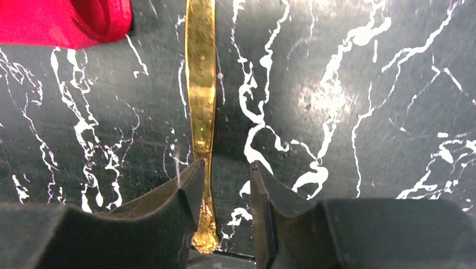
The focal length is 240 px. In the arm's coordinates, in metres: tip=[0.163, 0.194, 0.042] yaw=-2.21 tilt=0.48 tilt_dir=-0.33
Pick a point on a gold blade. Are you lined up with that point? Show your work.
Gold blade: pixel (200, 68)
Spot straight below the gripper: (233, 143)
Offset right in the picture ~ -0.022 m
Offset up in the picture ~ 0.052 m
Picture right, in the arm's axes = (cos(yaw), sin(yaw)) = (cos(-2.21), sin(-2.21)) = (-0.597, -0.803)
Picture up, in the arm's axes = (-sin(yaw), cos(yaw)) = (0.803, -0.597)
Move = offset right * picture right + offset up * picture up = -0.022 * (-0.597, -0.803) + 0.052 * (0.803, -0.597) = (0.055, -0.013) m
New position = tip + move = (0.163, 0.194) + (0.055, -0.013) = (0.218, 0.181) m
Distance to move = sqrt(0.055**2 + (-0.013)**2) = 0.057 m
Lined up (within 0.02 m)? 0.057 >= 0.02, so no
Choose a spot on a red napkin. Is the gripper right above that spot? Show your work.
Red napkin: pixel (74, 24)
Spot straight below the gripper: (233, 143)
Offset right in the picture ~ -0.074 m
Offset up in the picture ~ 0.078 m
Picture right, in the arm's axes = (cos(yaw), sin(yaw)) = (cos(-2.21), sin(-2.21)) = (-0.597, -0.803)
Picture up, in the arm's axes = (-sin(yaw), cos(yaw)) = (0.803, -0.597)
Move = offset right * picture right + offset up * picture up = -0.074 * (-0.597, -0.803) + 0.078 * (0.803, -0.597) = (0.107, 0.013) m
New position = tip + move = (0.163, 0.194) + (0.107, 0.013) = (0.270, 0.207) m
Distance to move = sqrt(0.107**2 + 0.013**2) = 0.108 m
Lined up (within 0.02 m)? 0.108 >= 0.02, so no
